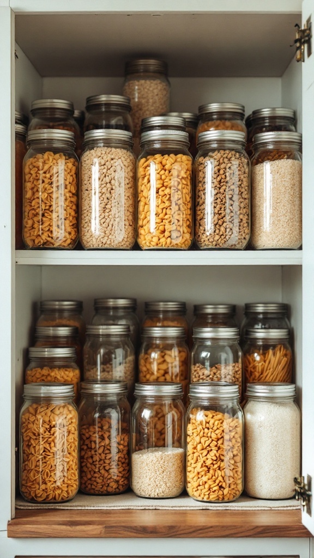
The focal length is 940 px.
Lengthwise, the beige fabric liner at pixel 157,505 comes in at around 41.3 centimeters.
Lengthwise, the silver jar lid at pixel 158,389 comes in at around 7.3 centimeters.
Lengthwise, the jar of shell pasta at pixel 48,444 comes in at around 17.5 centimeters.
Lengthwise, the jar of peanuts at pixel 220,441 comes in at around 17.4 centimeters.
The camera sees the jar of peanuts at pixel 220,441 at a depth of 136.0 centimeters.
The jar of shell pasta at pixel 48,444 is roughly 8.4 centimeters across.
